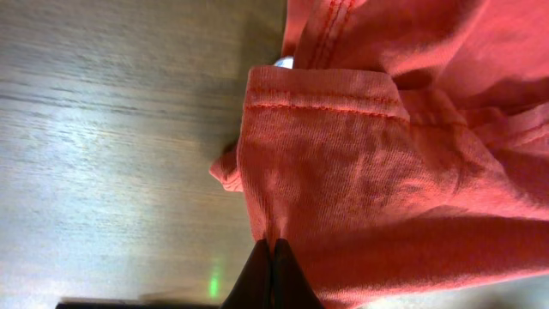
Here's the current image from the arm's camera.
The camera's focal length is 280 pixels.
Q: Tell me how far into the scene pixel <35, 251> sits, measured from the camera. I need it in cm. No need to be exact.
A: 28 centimetres
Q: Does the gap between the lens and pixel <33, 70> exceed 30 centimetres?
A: No
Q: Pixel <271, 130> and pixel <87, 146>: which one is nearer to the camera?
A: Pixel <271, 130>
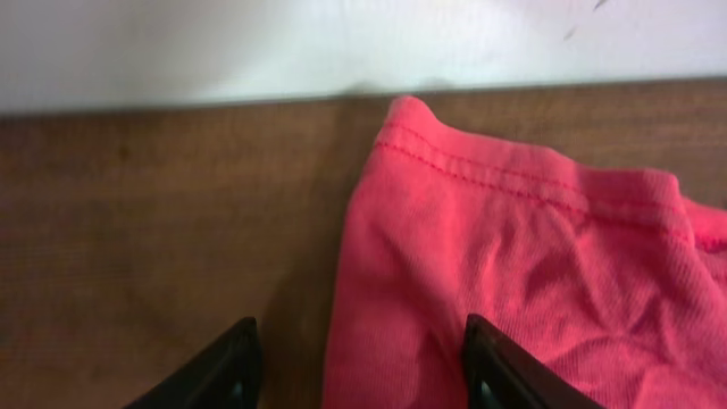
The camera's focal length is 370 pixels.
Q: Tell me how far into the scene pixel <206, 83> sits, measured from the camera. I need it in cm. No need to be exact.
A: 12 centimetres
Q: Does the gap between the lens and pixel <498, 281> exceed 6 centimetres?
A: Yes
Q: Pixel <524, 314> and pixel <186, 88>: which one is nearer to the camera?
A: Pixel <524, 314>
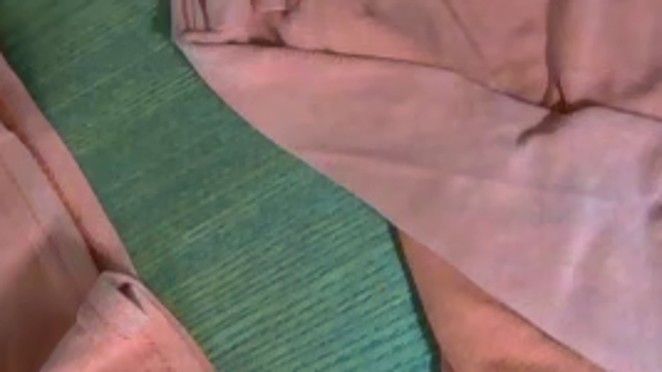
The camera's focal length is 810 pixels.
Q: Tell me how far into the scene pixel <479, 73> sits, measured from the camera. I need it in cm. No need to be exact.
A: 24 centimetres
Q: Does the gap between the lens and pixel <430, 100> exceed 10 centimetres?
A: Yes
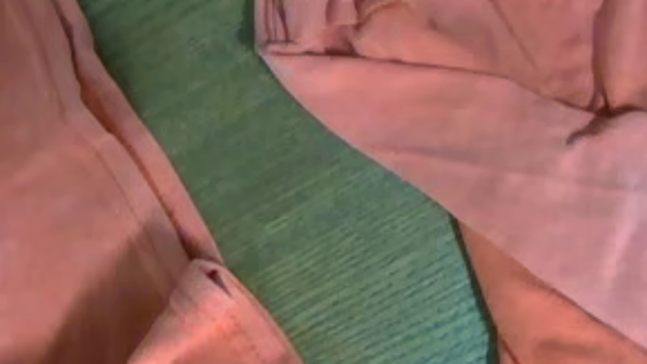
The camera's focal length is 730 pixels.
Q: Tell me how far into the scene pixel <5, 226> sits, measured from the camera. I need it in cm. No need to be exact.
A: 24 centimetres
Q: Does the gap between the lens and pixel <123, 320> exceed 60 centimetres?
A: No
